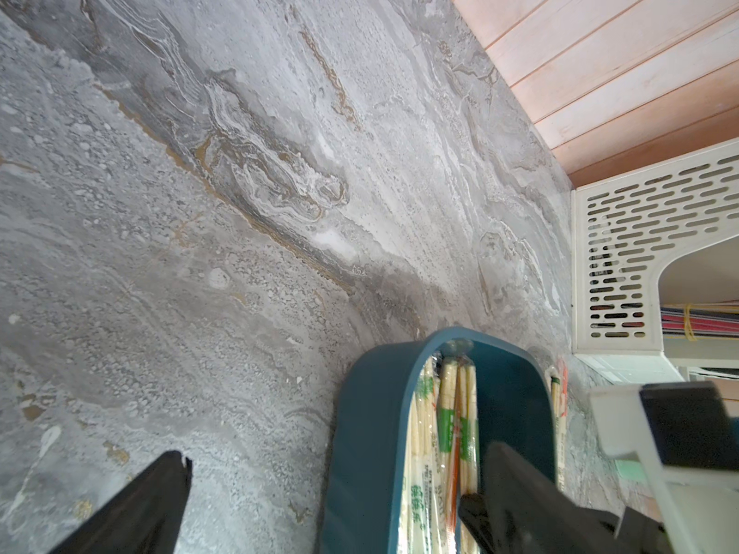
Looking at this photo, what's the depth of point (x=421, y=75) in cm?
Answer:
29.9
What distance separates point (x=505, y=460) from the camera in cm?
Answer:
8.7
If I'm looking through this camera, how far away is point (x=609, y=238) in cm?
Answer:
47.9
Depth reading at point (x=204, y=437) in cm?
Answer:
13.7
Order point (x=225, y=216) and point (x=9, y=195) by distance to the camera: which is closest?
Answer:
point (x=9, y=195)
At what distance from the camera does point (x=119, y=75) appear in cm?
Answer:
13.3
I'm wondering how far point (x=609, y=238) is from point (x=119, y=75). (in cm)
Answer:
56.7
